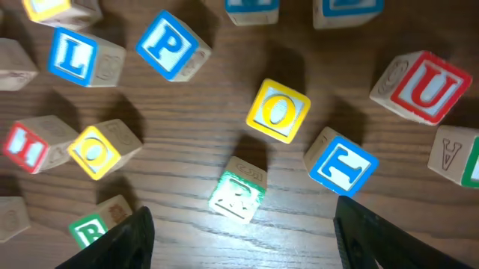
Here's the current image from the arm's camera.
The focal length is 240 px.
Question: Are you pointing at the yellow-faced cube at pixel x=280, y=108 closely enough that the miss is under 2 inches?
A: No
B: Yes
Answer: B: Yes

Question: From where this photo was taken, how far away is the yellow-faced cube at pixel x=280, y=108?
A: 3.5 inches
B: 2.1 inches
C: 5.6 inches
D: 8.9 inches
Answer: C: 5.6 inches

